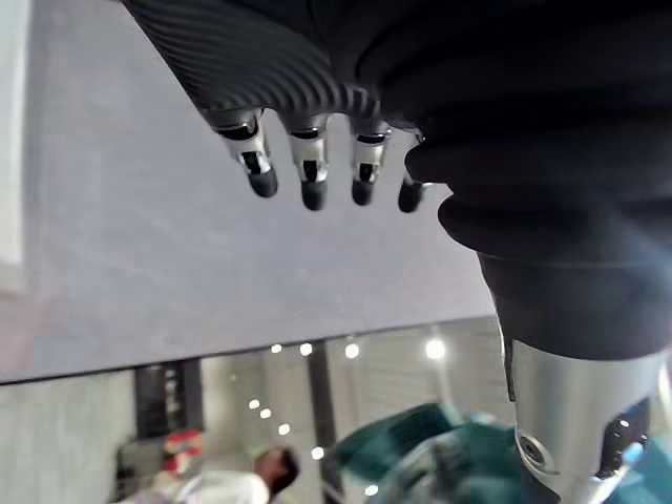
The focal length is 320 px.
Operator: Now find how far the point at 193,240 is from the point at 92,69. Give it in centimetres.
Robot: 30
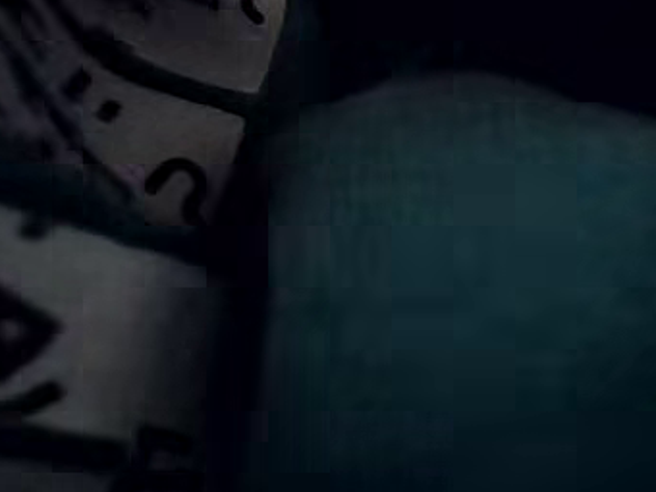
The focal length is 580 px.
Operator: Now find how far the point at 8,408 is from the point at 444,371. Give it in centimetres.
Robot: 4
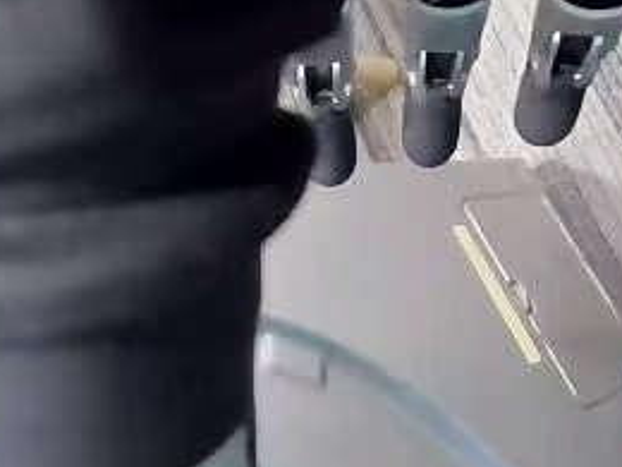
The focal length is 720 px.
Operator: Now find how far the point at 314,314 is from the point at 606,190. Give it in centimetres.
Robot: 28
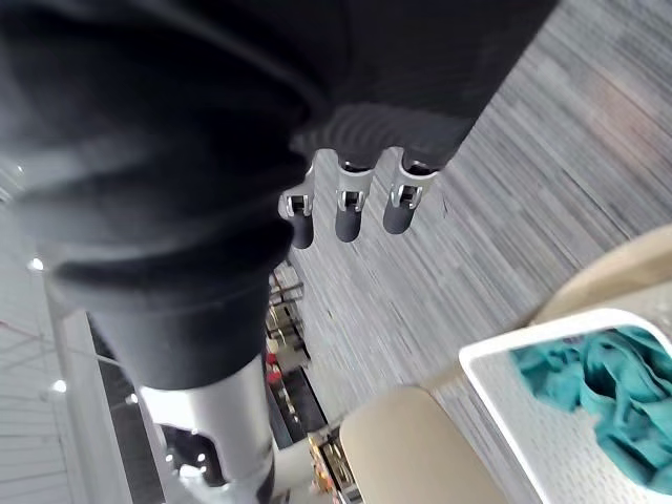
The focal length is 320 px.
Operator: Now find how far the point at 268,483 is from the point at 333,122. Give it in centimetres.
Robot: 9
